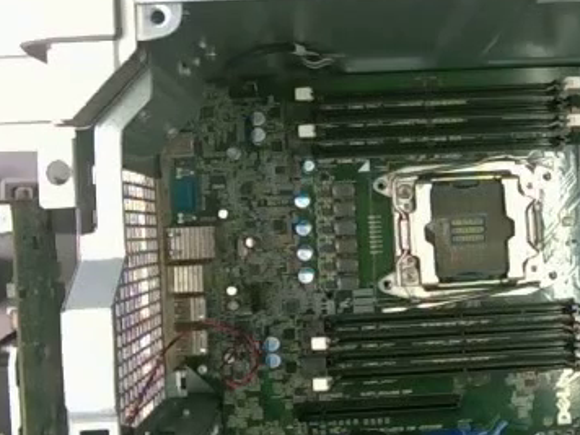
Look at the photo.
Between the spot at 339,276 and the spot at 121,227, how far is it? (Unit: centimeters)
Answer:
15.5 centimeters
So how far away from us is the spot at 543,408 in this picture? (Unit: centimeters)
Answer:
34.8 centimeters
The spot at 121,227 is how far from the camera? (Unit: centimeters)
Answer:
23.1 centimeters
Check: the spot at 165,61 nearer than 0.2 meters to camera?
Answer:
no
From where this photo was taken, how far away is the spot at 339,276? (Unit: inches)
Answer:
14.0 inches
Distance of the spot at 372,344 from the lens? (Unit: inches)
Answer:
13.9 inches
